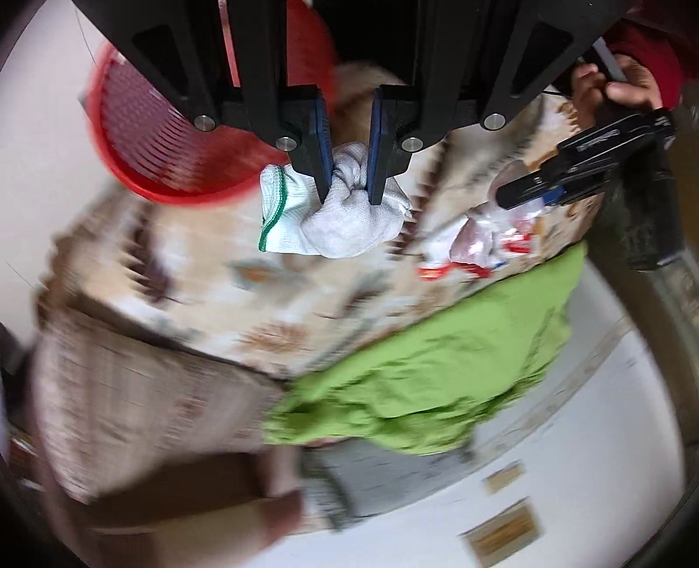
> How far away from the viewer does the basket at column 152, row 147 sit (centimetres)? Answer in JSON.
{"estimate_cm": 19.2}
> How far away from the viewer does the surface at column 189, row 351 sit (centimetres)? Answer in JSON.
{"estimate_cm": 39.2}
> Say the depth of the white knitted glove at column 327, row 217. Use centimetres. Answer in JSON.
{"estimate_cm": 11.8}
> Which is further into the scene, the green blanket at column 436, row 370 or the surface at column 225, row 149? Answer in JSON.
{"estimate": "green blanket at column 436, row 370"}
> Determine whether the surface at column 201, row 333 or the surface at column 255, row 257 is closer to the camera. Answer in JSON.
{"estimate": "surface at column 255, row 257"}
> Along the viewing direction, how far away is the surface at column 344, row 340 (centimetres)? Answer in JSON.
{"estimate_cm": 60.7}
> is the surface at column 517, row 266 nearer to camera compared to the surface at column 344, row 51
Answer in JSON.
{"estimate": false}
